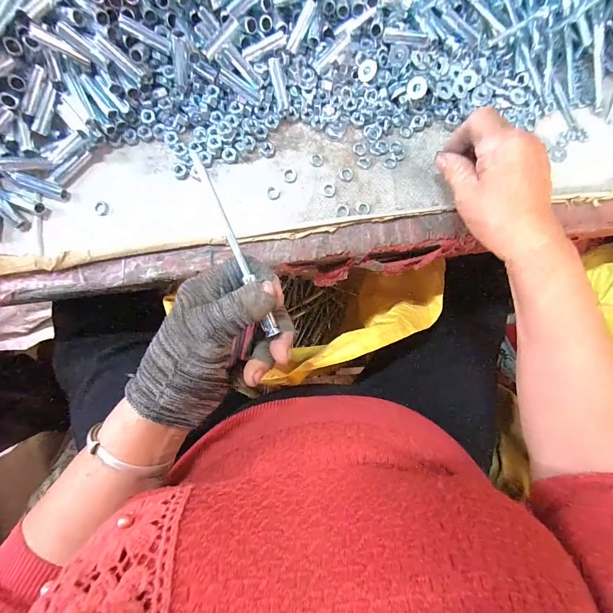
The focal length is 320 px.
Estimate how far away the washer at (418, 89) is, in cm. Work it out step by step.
Edges: (417, 75), (417, 100)
True span ≈ 2.4 cm
Apparent span = 100 - 75 = 25 px
Distance from the camera = focal length * true span / apparent span = 320 * 2.4 / 25 = 30.7 cm
